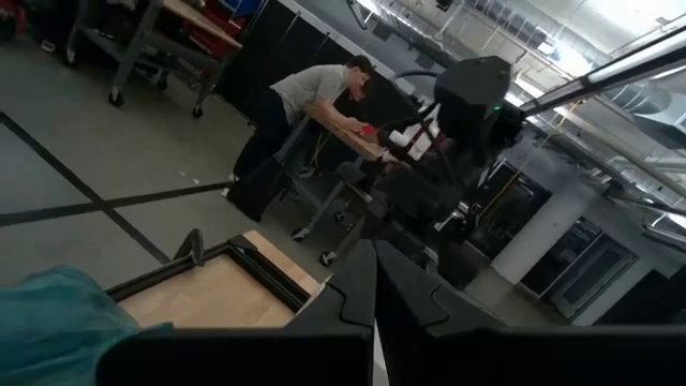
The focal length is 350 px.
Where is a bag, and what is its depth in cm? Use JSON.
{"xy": [253, 192], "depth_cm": 278.1}
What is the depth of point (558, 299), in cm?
518.1
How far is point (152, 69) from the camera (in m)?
3.732
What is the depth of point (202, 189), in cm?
272.2
